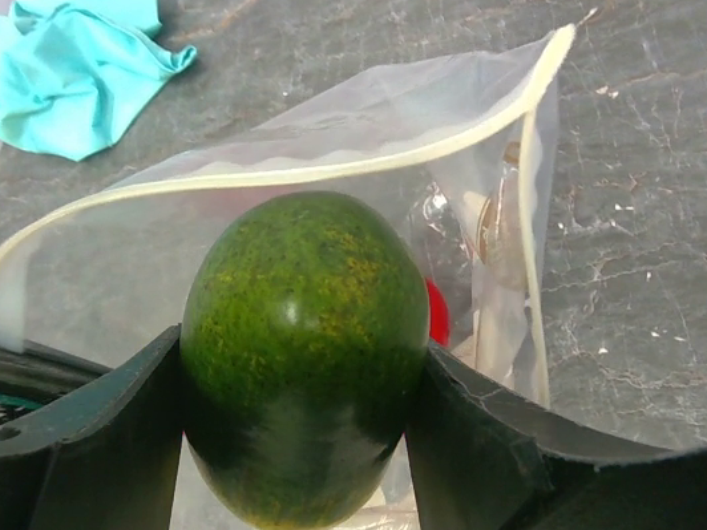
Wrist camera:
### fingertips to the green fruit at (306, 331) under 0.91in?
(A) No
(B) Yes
(A) No

